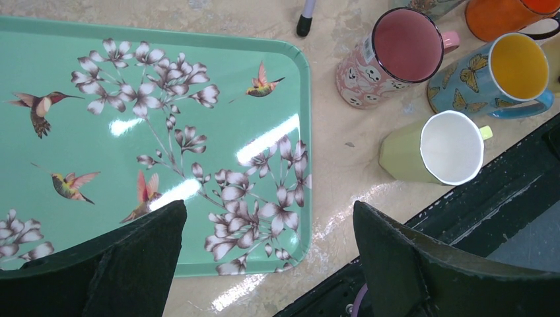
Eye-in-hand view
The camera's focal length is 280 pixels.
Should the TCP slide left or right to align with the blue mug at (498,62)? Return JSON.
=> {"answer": "right"}
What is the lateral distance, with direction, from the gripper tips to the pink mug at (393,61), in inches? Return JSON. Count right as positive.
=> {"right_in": 5.3}
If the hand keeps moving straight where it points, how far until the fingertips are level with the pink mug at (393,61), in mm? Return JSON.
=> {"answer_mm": 221}
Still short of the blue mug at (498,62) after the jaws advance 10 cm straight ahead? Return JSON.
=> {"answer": true}
